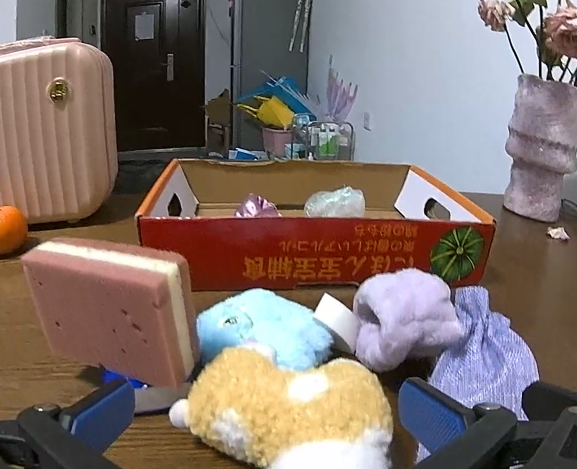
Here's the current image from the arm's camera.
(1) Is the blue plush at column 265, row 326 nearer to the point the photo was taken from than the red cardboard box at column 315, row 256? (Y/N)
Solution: Y
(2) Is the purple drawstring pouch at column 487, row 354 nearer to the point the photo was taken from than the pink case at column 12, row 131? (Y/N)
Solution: Y
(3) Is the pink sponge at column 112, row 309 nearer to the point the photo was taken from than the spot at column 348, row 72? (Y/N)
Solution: Y
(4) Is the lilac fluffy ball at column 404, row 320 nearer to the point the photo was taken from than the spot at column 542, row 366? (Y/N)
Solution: Y
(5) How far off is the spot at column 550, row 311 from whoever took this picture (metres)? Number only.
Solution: 0.354
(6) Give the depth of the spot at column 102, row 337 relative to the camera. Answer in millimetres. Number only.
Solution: 206
